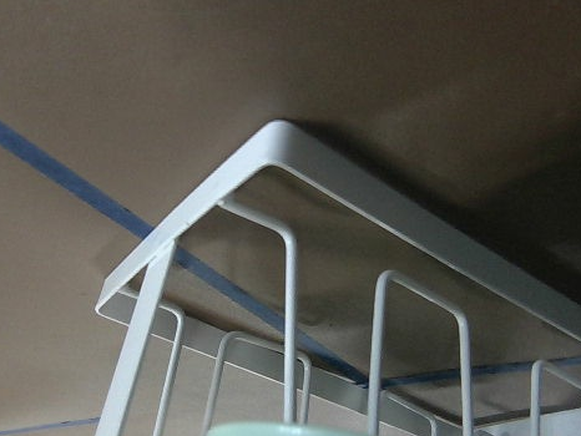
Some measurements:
For pixel x=352, y=75 versus pixel x=536, y=368, closer to the camera is pixel x=352, y=75.
The distance from the camera to pixel x=67, y=252 exceeds that to pixel x=458, y=178 by 62 mm.
Pixel x=238, y=275 has a depth from the camera of 223 mm.
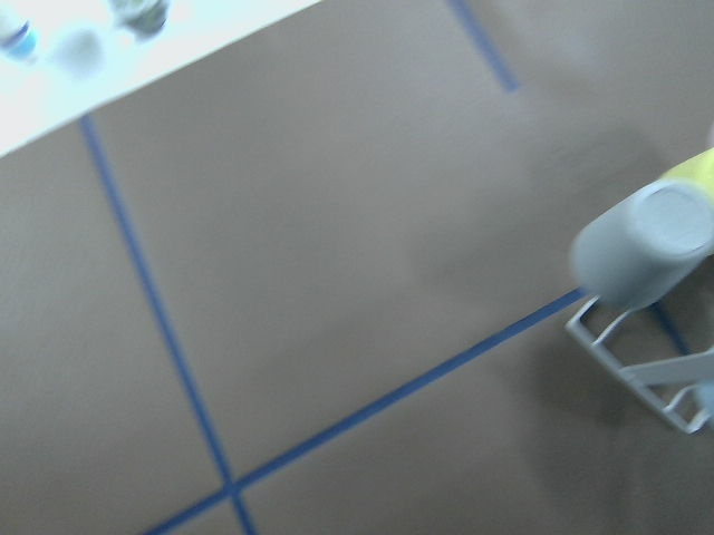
For pixel x=328, y=124 versus pixel x=668, y=496, closer to the camera is pixel x=668, y=496.
The distance from the camera to pixel x=41, y=184 exceeds that to pixel x=572, y=342 by 85 mm.
Pixel x=571, y=42 has a depth from the camera of 562 mm.
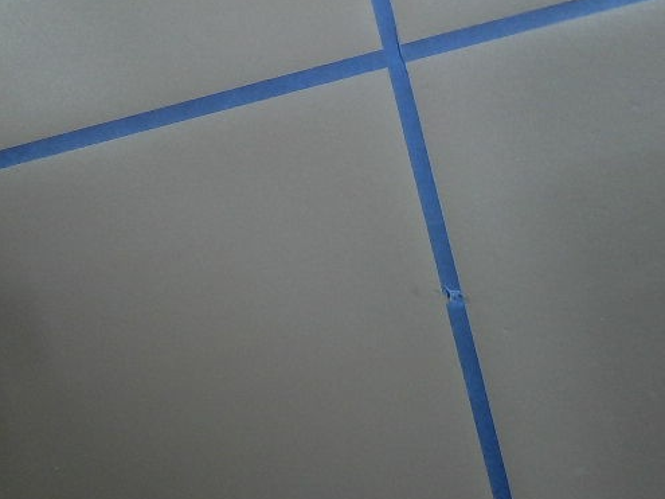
Pixel x=646, y=86 has a depth from the camera of 347 mm.
